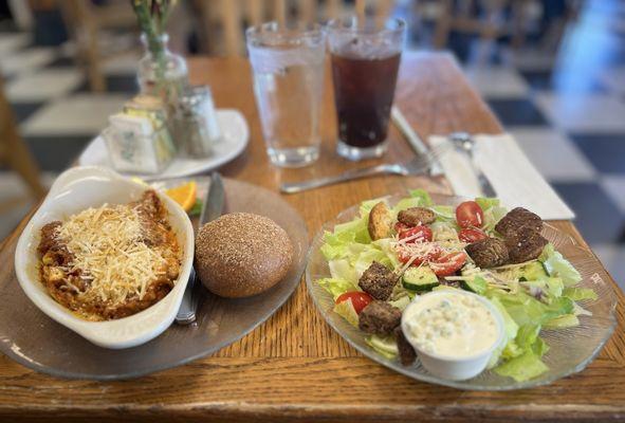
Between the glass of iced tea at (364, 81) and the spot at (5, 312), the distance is 40.1 centimeters.
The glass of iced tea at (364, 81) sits 69.2 centimeters from the camera.
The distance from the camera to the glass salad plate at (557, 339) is 49.3 centimeters.
